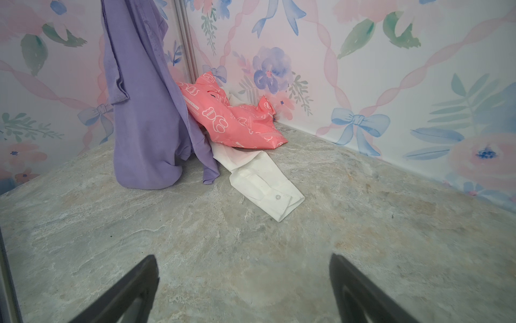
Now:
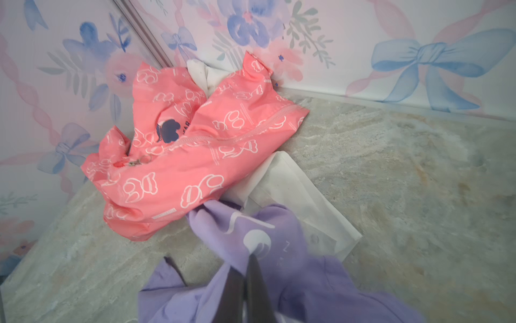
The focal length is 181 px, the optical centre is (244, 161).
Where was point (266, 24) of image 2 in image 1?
[278, 81]
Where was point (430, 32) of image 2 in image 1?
[357, 109]
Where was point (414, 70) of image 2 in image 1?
[351, 127]
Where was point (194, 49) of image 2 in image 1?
[224, 81]
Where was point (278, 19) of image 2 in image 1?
[286, 80]
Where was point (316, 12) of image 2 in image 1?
[307, 83]
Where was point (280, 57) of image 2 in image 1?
[282, 102]
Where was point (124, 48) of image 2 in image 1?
[174, 63]
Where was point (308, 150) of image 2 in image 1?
[290, 155]
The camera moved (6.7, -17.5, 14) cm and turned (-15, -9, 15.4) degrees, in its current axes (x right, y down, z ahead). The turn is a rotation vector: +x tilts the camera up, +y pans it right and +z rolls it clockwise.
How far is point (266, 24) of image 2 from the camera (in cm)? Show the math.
In image 1: (278, 81)
Lens distortion: small, but non-square pixels can throw off triangulation
Depth: about 35.4 cm
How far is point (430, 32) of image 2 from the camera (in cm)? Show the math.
In image 1: (357, 109)
Lens distortion: small, but non-square pixels can throw off triangulation
Depth: about 24.4 cm
